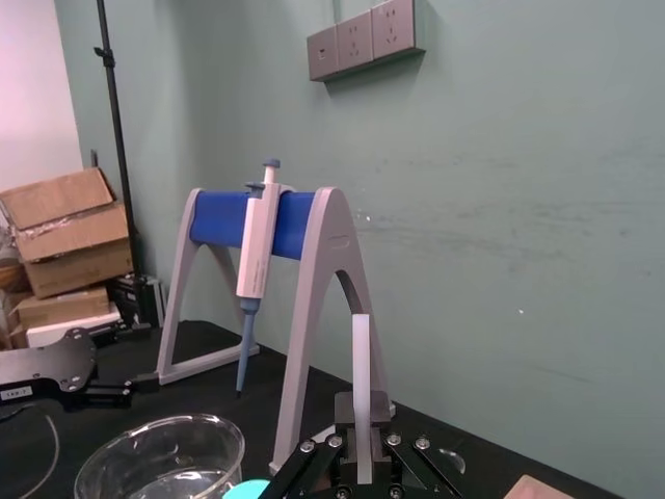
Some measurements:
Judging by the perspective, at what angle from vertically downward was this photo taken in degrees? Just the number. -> 80
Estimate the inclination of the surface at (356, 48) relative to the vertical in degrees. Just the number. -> 1
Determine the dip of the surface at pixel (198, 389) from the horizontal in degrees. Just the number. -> 0
